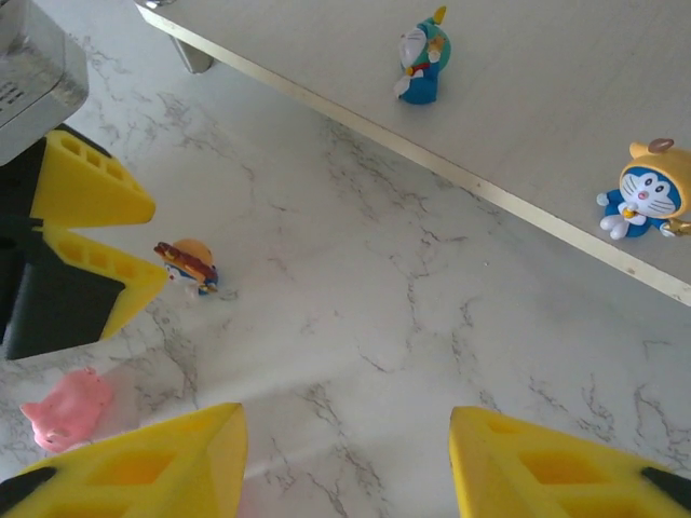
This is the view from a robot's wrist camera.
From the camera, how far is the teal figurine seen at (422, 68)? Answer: It's 0.230 m away.
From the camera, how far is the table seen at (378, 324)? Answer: It's 0.261 m away.
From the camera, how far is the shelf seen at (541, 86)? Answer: It's 0.238 m away.
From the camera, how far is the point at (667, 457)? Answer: It's 0.217 m away.
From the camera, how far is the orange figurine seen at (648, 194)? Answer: It's 0.170 m away.
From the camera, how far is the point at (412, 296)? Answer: It's 0.266 m away.
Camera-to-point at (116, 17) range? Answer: I'd say 0.410 m.
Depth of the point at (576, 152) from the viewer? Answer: The point at (576, 152) sits about 0.219 m away.
